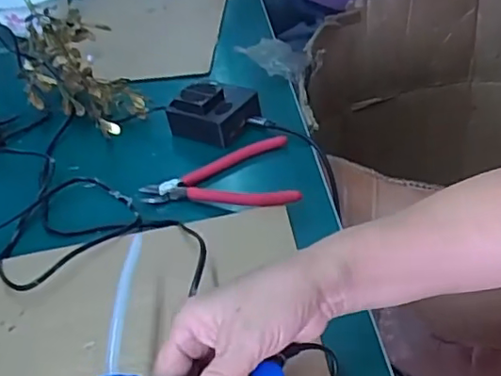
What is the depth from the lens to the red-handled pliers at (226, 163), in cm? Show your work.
Edge pixels: (140, 189), (302, 198)
True size across the line of sight ≈ 15.8 cm
Size in the image = √((302 − 140)² + (198 − 189)²) = 162 px
Focal length ≈ 580 px
Depth = focal length × true size ÷ size in the image = 580 × 15.8 ÷ 162 = 56.6 cm
